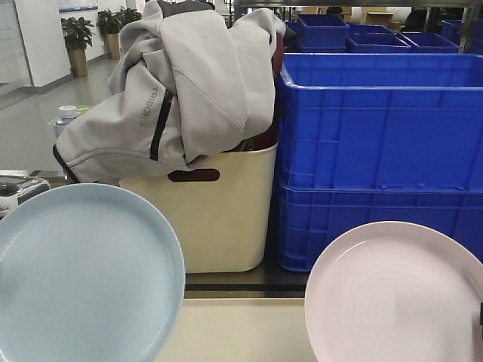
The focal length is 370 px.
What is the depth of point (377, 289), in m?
0.38
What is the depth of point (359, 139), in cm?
54.7
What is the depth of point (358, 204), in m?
0.59
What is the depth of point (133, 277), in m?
0.35
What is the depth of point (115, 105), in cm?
46.6
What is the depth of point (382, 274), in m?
0.39
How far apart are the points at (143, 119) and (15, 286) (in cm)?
20.8
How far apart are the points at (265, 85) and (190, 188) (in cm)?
18.9
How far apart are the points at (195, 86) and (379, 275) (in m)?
0.29
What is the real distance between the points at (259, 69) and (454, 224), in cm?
40.3
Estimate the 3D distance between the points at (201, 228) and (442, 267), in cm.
34.5
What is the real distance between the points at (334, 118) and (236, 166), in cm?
15.7
